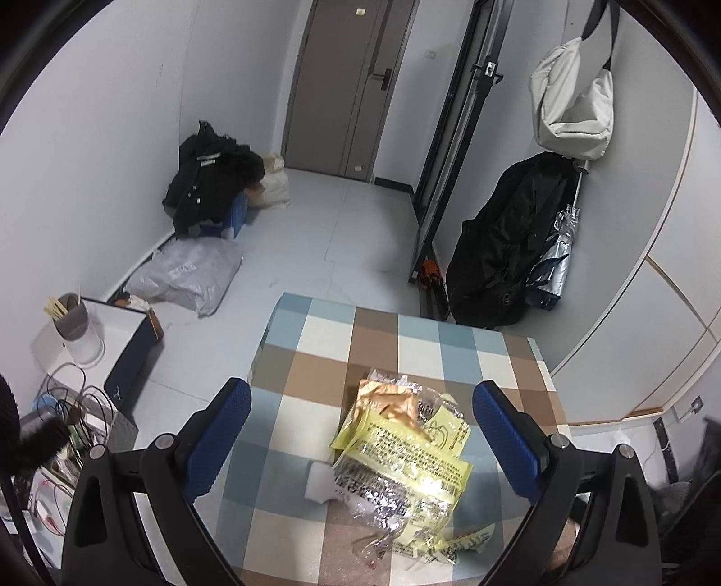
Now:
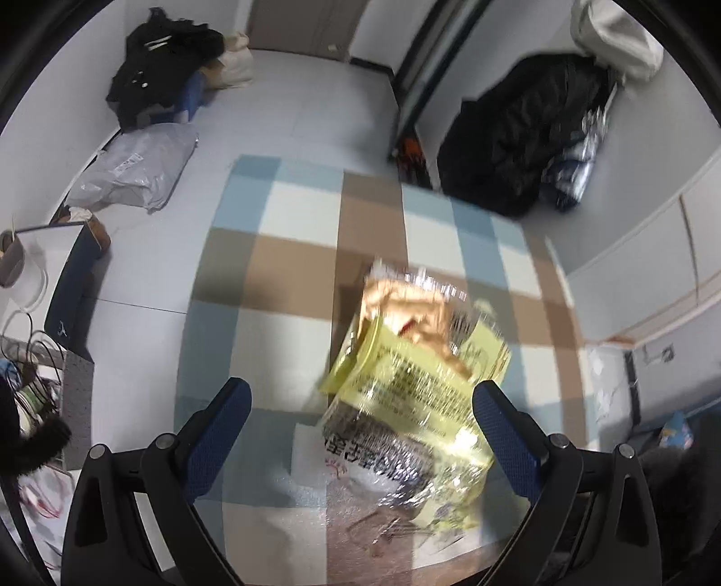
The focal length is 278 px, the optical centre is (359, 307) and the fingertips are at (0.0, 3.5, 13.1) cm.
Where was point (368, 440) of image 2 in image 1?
[362, 478]
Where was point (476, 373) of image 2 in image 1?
[438, 439]
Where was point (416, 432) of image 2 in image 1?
[394, 476]
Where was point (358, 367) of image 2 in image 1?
[357, 435]
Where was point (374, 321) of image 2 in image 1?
[366, 407]
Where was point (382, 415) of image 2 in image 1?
[370, 464]
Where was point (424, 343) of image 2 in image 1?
[395, 419]
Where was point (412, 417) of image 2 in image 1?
[391, 466]
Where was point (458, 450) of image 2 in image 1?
[427, 489]
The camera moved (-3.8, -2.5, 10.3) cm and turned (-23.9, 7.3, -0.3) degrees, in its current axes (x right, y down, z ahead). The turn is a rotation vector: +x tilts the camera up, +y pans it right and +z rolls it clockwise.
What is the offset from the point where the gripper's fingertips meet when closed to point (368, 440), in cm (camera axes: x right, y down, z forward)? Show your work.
Match in image 1: (362, 478)
Lens distortion: too large to triangulate
Estimated depth ≈ 13.1 cm
Right of the camera ≈ 0.5 cm
Down from the camera ≈ 6.8 cm
Offset = (right, down, depth) - fingertips = (0.5, 6.8, 13.1) - (0.0, 3.5, 13.1) = (0.5, 3.3, 0.0) cm
Between the fingers? no
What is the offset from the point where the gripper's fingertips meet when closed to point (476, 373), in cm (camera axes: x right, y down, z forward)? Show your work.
Match in image 1: (438, 439)
Lens distortion: large, but it mostly cancels out here
Corrected for the turn = (438, 439) rotated by (23.9, -7.3, 0.3) degrees = (395, 313)
Disparity in x = 395 - 476 = -81 px
Pixels from centre = 395 - 359 = 36 px
Depth = (focal length × move right - pixels from centre × move ahead) / disparity = (278 × (-3.8) - 36 × 10.3) / (-81) = (-1056.4 - 370.8) / (-81) = -1427.2 / (-81) = 17.6 cm
Right of the camera ≈ 8.1 cm
Down from the camera ≈ 4.5 cm
Offset = (right, down, depth) - fingertips = (8.1, 4.5, 17.6) - (0.0, 3.5, 13.1) = (8.1, 1.0, 4.5) cm
Between the fingers? no
